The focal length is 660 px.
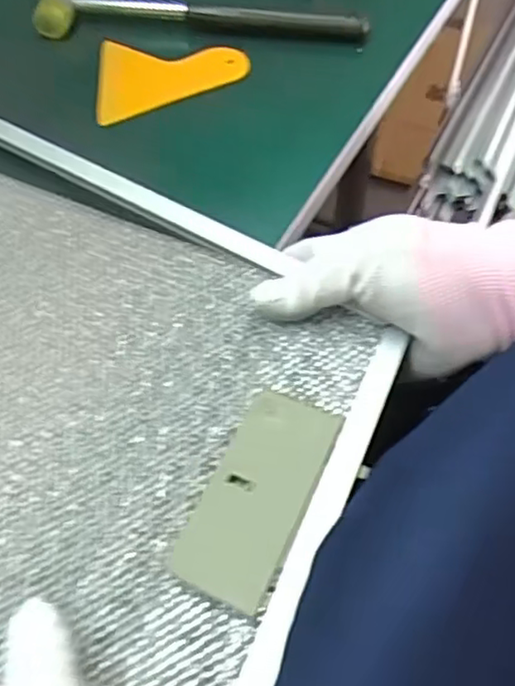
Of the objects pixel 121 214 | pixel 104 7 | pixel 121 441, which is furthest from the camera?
pixel 104 7

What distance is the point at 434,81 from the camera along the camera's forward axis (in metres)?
1.457

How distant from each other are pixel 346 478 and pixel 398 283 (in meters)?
0.085

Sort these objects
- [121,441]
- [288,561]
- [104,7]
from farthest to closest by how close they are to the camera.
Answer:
1. [104,7]
2. [121,441]
3. [288,561]

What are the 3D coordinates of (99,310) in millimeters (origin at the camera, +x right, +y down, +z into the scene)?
(-79, -17, 337)

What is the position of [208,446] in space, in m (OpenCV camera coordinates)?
(-0.021, 0.045, 0.296)

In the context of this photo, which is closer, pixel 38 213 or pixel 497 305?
pixel 497 305

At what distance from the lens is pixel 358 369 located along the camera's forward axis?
0.999 feet

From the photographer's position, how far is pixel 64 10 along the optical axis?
454 millimetres

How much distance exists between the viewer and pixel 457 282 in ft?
0.918

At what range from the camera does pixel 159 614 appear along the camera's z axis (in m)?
0.267

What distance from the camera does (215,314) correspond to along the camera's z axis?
32.7 cm

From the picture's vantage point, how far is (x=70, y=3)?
17.92 inches

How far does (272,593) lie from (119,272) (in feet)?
0.571

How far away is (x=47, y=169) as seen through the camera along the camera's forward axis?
377mm

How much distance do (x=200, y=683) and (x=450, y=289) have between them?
18.1 cm

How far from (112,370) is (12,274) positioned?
3.44 inches

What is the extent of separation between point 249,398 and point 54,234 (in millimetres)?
148

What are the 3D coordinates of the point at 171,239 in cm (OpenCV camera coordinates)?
(-4.5, -5.5, 34.8)

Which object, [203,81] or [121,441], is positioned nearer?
[121,441]

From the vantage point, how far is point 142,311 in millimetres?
333

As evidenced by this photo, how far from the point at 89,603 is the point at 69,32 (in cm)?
38.1

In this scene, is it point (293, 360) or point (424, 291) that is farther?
point (293, 360)
